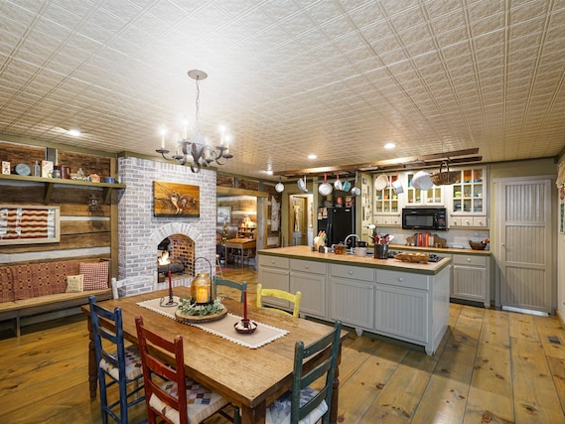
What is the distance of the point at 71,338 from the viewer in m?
3.54

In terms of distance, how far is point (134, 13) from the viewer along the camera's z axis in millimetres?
1457

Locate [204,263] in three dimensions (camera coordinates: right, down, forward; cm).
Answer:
(-144, 95, 563)

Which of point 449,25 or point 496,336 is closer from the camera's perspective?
point 449,25

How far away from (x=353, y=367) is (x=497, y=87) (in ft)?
8.59

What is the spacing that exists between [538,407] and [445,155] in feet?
8.30

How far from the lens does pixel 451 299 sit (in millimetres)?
5231

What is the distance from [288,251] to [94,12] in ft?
11.8

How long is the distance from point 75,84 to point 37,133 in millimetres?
1868

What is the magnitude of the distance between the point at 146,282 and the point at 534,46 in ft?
11.3

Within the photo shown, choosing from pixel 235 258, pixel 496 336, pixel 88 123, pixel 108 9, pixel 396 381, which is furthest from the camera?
pixel 235 258

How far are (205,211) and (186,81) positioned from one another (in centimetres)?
354

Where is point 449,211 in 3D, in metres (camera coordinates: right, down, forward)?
(2.93, -0.02, 5.50)

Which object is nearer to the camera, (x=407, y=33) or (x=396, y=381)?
(x=407, y=33)

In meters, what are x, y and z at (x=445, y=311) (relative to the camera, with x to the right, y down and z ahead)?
(1.97, 1.20, 3.78)

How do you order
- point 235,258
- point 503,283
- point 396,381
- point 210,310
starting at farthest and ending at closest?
point 235,258, point 503,283, point 396,381, point 210,310

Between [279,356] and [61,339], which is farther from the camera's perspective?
[61,339]

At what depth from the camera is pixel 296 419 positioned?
146cm

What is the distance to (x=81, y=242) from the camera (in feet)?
14.0

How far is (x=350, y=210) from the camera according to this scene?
247 inches

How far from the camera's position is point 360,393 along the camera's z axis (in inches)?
99.3

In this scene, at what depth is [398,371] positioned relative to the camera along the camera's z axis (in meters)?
2.88

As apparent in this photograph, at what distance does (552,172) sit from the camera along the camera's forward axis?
15.4ft
